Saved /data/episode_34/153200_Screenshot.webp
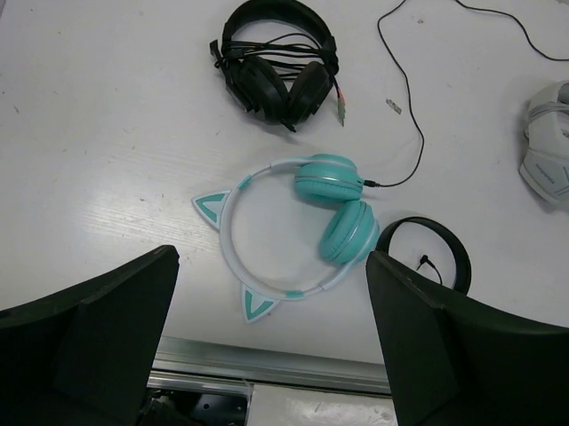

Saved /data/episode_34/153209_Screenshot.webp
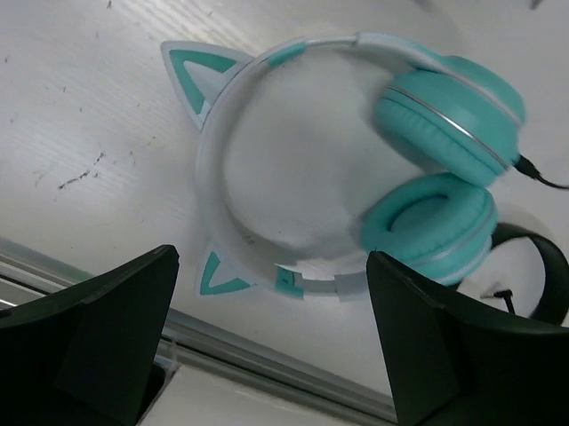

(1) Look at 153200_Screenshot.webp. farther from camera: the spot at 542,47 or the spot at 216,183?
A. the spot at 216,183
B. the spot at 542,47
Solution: B. the spot at 542,47
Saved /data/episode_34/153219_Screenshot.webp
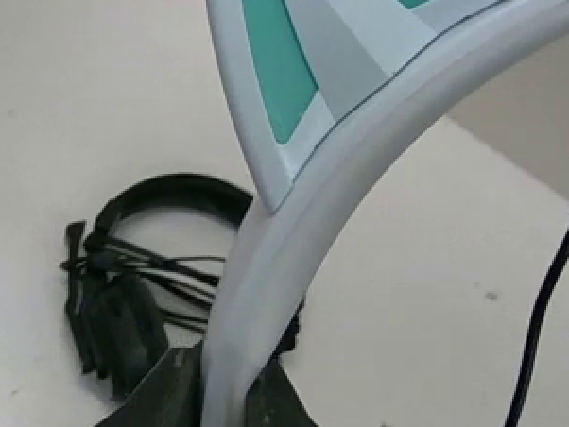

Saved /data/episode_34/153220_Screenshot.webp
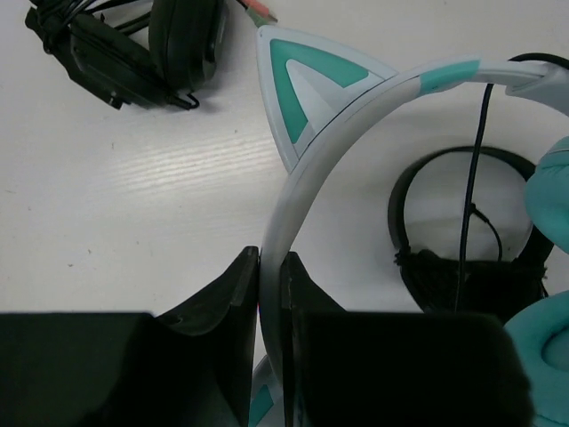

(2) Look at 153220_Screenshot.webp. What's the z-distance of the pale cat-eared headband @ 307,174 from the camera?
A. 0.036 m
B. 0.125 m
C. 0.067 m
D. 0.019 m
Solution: B. 0.125 m
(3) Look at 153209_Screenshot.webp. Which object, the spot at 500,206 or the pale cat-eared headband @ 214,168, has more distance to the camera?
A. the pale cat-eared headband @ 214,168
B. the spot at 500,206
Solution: B. the spot at 500,206
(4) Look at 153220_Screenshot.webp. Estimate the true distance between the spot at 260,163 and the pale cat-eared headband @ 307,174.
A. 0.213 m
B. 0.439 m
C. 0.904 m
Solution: A. 0.213 m
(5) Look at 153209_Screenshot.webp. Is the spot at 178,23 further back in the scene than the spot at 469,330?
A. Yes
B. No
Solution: A. Yes
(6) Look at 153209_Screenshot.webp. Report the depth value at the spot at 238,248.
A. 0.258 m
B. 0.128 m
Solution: A. 0.258 m
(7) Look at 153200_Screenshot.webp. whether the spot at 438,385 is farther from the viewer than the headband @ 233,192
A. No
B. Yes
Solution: A. No
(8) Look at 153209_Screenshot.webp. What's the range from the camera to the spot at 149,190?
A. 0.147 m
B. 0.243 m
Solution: B. 0.243 m
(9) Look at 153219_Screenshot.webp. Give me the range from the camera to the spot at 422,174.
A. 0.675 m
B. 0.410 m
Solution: A. 0.675 m
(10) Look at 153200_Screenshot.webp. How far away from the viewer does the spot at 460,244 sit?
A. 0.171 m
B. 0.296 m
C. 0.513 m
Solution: C. 0.513 m
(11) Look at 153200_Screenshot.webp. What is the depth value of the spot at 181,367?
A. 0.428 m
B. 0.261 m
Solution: A. 0.428 m
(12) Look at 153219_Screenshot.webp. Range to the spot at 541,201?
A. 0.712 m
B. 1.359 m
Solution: A. 0.712 m
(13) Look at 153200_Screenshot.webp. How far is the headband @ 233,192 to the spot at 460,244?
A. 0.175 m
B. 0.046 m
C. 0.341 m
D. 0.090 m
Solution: C. 0.341 m
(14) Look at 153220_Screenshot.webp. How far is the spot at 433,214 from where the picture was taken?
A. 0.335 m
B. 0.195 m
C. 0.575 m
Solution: A. 0.335 m
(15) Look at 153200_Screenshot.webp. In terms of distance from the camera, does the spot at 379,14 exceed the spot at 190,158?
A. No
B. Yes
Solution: B. Yes
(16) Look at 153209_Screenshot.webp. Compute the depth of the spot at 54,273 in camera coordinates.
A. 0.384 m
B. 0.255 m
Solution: B. 0.255 m
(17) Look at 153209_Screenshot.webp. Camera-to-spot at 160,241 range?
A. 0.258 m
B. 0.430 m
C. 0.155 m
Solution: A. 0.258 m
